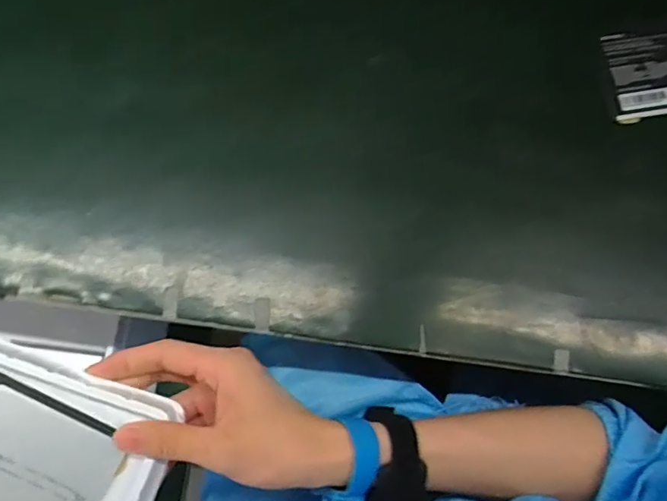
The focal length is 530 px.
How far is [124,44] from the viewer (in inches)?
18.41

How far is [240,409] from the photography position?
0.311 metres

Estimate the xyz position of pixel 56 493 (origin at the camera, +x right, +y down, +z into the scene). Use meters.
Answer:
(-0.161, 0.142, 0.312)

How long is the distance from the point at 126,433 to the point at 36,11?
0.384 metres

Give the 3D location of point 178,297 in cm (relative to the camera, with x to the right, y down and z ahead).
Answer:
(-11.6, 3.6, 40.2)

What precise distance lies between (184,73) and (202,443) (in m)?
0.311

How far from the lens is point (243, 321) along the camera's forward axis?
1.299ft

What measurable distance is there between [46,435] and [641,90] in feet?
1.600

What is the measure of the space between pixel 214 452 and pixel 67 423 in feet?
0.302

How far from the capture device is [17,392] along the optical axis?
31.6cm

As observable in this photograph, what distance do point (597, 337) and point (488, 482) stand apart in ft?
0.430

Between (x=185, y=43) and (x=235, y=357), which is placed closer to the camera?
(x=235, y=357)

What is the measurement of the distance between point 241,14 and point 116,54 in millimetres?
114

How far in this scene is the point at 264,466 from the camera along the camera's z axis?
1.012ft

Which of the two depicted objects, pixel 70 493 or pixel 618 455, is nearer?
pixel 70 493

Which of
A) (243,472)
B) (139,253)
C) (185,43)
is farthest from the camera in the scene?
(185,43)

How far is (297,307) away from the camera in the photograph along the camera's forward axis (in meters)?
0.396

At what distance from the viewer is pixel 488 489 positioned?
1.229ft

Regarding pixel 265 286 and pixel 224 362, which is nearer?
pixel 224 362

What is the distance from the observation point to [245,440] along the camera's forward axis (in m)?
0.305

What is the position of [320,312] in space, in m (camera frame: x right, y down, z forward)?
(-0.010, 0.046, 0.396)

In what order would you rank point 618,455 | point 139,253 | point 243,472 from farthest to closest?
point 139,253, point 618,455, point 243,472

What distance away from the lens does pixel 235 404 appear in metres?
0.312
